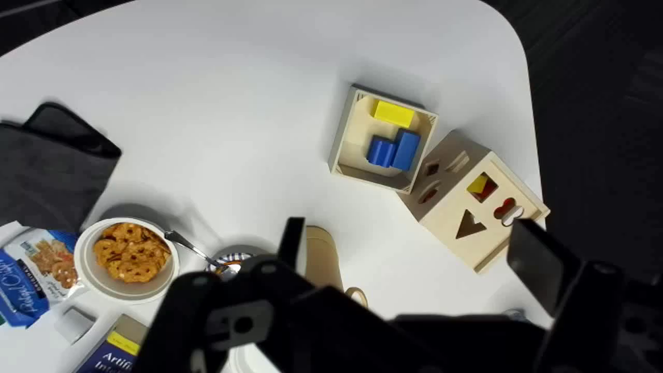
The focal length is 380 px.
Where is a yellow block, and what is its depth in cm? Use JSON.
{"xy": [390, 113], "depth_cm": 58.7}
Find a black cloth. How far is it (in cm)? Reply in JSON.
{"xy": [58, 157], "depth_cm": 56.1}
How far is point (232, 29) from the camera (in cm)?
55.6
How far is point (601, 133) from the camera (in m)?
1.609
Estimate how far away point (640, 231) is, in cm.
180.5
